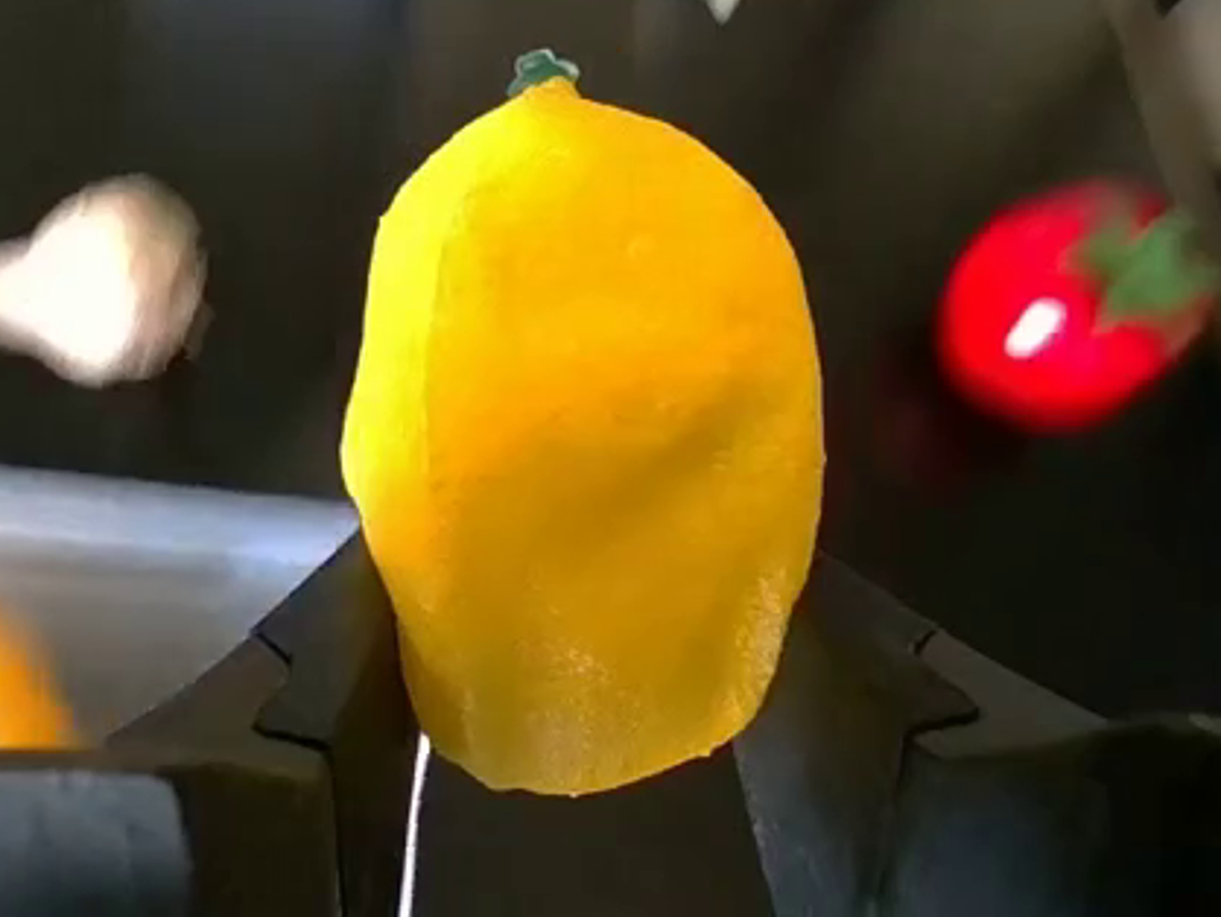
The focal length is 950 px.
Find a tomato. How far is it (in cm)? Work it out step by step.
Position in the image: (1082, 287)
Opposite edges: (990, 221), (1149, 380)
Span in pixels = √((1149 - 990)² + (380 - 221)²) = 225 px
Real span ≈ 6.4 cm
Depth = focal length · real span / span in pixels = 950 · 6.4 / 225 = 27.0 cm
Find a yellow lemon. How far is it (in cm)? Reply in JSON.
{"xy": [582, 459], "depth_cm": 7.3}
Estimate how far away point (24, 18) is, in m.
0.313
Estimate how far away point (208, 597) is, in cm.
24.9
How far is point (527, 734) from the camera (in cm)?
8.2
